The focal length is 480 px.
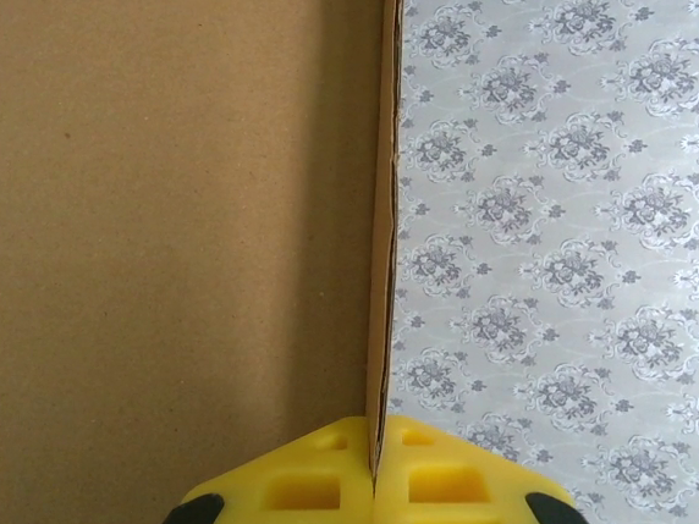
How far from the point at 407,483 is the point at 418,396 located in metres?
0.442

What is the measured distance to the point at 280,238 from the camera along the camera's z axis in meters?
0.159

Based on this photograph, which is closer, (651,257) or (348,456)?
(348,456)

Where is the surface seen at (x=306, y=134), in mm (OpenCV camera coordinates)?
(-15, -43, 163)

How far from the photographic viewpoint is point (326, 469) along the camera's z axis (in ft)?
0.236

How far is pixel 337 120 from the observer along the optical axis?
0.516 feet

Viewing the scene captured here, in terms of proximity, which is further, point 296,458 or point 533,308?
point 533,308

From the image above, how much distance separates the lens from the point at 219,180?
171 millimetres

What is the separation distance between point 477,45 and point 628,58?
13.7 centimetres

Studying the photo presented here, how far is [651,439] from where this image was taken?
0.410m

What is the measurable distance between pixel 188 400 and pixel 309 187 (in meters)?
0.082

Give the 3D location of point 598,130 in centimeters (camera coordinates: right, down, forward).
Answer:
(22.6, -12.0, 42.2)

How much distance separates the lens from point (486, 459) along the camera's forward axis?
71 millimetres

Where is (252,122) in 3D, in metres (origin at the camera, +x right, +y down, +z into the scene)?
(-0.035, -0.050, 0.171)

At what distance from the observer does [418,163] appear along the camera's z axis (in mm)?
488

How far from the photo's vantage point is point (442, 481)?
72 mm

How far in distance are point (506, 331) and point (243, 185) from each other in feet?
1.176

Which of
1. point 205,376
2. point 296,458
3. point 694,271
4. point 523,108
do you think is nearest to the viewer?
point 296,458

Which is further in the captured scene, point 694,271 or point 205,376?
point 694,271

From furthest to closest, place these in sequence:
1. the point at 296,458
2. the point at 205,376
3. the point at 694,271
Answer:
the point at 694,271
the point at 205,376
the point at 296,458

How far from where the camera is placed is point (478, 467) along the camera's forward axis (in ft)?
0.229

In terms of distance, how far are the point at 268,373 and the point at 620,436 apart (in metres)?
0.401
